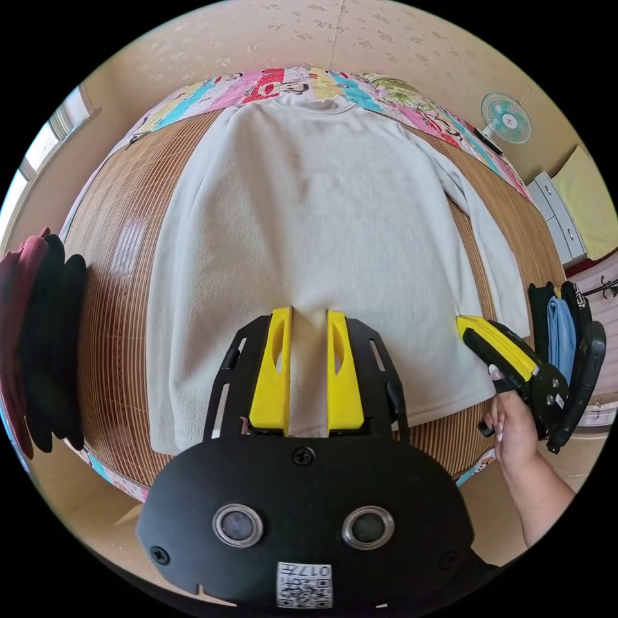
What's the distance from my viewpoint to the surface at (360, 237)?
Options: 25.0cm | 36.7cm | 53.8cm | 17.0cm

17.0cm

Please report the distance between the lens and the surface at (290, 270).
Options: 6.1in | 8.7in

6.1in

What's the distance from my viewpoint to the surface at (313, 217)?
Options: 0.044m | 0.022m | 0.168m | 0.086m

0.168m

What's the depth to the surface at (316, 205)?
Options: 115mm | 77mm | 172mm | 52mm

172mm

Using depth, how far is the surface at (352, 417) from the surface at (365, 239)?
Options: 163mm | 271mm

163mm

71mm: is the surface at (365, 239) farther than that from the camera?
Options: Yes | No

Yes

